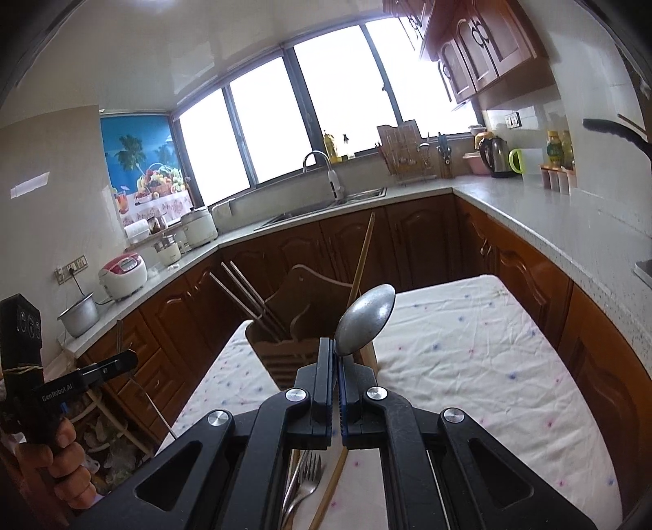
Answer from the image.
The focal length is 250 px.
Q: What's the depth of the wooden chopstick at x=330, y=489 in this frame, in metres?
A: About 0.20 m from the camera.
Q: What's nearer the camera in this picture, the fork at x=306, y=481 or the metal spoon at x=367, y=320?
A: The metal spoon is closest.
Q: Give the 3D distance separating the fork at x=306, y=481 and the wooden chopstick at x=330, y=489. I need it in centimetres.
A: Estimated: 3 cm.
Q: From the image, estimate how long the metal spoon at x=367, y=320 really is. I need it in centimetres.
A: It comes to about 4 cm.
